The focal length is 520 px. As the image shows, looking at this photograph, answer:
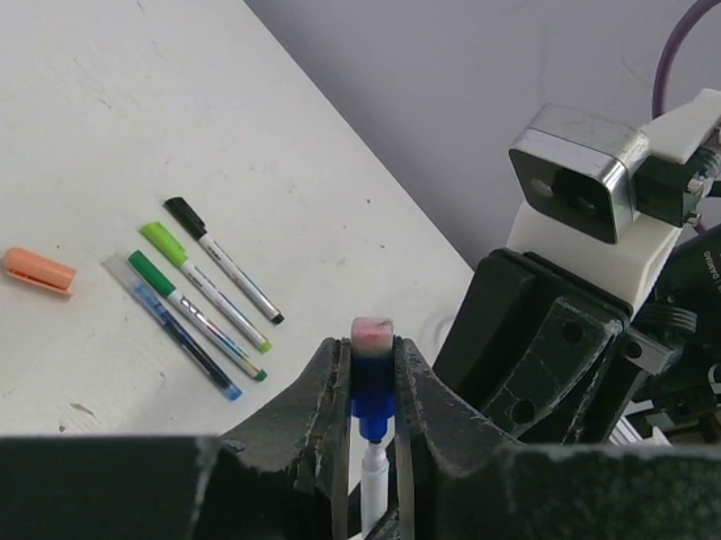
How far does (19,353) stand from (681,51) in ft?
2.092

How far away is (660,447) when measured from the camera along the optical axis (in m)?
0.033

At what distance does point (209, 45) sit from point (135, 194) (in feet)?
0.789

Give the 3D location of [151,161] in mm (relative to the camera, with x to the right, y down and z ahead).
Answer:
(-181, -94, 453)

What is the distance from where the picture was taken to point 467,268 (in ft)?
2.364

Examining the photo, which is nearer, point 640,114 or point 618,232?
point 618,232

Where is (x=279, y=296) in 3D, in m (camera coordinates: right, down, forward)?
(-0.074, 0.025, 0.476)

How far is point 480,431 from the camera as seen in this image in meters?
0.080

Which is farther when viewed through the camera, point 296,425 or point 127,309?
point 127,309

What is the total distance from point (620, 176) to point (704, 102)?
39 mm

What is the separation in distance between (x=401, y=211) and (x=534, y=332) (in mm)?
493

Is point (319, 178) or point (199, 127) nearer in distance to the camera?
point (199, 127)

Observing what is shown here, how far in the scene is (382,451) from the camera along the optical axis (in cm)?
16.5

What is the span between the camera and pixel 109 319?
1.198 ft

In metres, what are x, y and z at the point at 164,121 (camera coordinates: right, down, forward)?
(-0.182, -0.138, 0.484)

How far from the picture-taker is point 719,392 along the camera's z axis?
10.60 inches

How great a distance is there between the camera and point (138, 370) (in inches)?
14.22

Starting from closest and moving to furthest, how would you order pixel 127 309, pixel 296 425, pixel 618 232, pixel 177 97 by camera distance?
pixel 296 425
pixel 618 232
pixel 127 309
pixel 177 97

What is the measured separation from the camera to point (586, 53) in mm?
568

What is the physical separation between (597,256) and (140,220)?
0.352 m

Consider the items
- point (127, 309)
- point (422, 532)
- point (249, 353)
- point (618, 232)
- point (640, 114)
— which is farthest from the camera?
point (640, 114)

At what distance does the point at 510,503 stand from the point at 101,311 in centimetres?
38.4

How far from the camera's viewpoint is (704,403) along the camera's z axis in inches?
10.64
